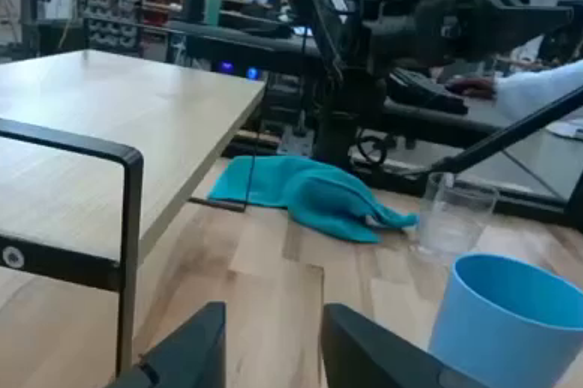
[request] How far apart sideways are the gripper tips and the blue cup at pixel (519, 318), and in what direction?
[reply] 13.6 centimeters right
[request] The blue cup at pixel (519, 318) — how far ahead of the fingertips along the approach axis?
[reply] 12.2 centimeters
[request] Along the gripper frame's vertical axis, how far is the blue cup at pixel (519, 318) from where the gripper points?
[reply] 6.7 centimeters down
